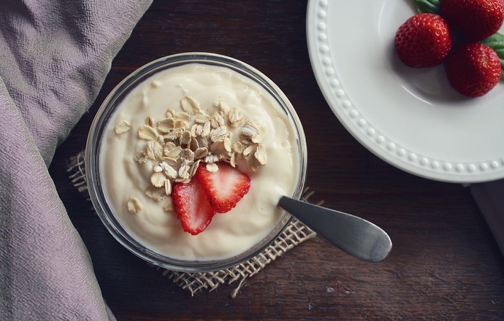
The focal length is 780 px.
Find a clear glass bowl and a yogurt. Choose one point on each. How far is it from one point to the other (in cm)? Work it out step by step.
Clear glass bowl: pixel (96, 155), depth: about 41.6 cm
Yogurt: pixel (140, 173), depth: about 40.0 cm
Difference in the image plane: about 2.8 cm
Depth difference = 41.6 - 40.0 = 1.6 cm
Total distance = sqrt(difference in the image plane^2 + depth difference^2) = sqrt(2.8^2 + 1.6^2) = 3.2 cm
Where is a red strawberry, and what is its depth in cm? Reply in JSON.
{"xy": [423, 40], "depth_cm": 42.8}
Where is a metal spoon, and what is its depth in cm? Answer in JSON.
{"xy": [341, 230], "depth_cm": 38.0}
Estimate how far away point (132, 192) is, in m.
0.401
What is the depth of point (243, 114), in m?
0.403
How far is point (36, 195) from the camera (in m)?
0.398
